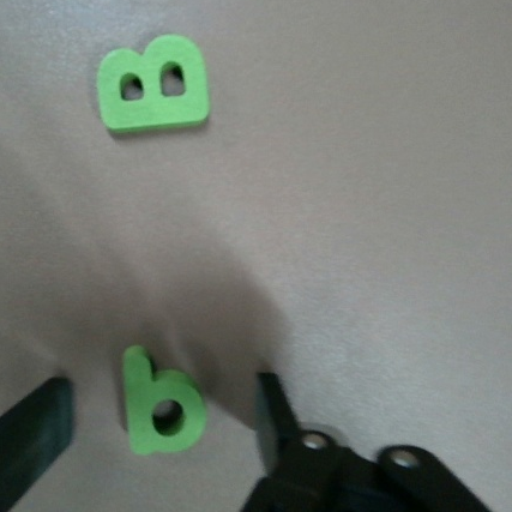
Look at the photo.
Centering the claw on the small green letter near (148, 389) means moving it 0.1 in to the left and 0.6 in up.
